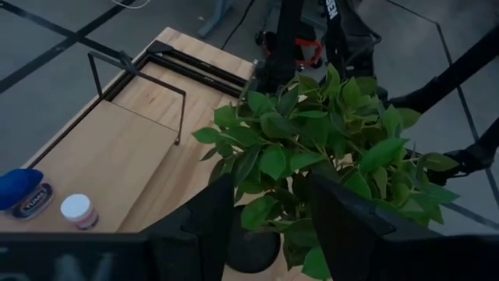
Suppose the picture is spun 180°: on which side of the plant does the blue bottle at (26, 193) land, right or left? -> right
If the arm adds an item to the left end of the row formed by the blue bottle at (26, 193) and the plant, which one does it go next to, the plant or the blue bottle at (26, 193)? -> the blue bottle
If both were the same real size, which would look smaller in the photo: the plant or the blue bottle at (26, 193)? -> the blue bottle
